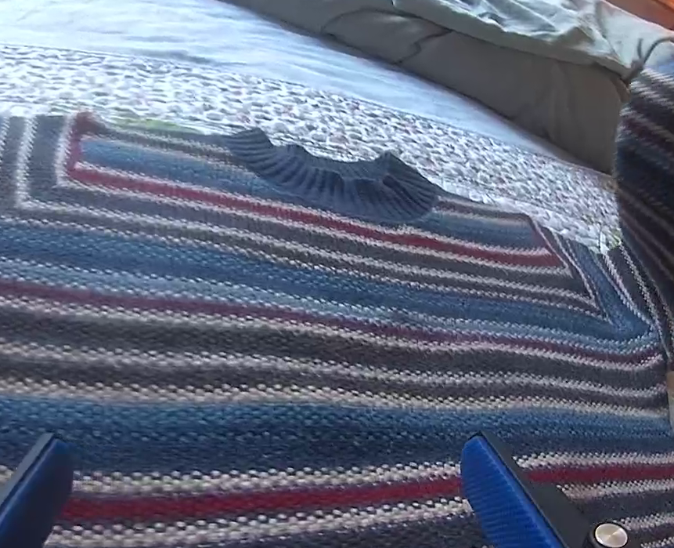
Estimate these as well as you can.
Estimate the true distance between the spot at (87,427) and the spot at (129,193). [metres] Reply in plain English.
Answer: Estimated: 0.154 meters.
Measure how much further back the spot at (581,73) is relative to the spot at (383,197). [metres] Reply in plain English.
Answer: 0.330 meters.
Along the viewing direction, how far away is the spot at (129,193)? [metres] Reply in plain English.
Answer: Its depth is about 0.259 meters.
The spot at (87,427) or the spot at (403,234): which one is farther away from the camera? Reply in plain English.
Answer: Looks like the spot at (403,234).
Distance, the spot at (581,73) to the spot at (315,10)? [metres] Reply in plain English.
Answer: Around 0.480 meters, point to point.
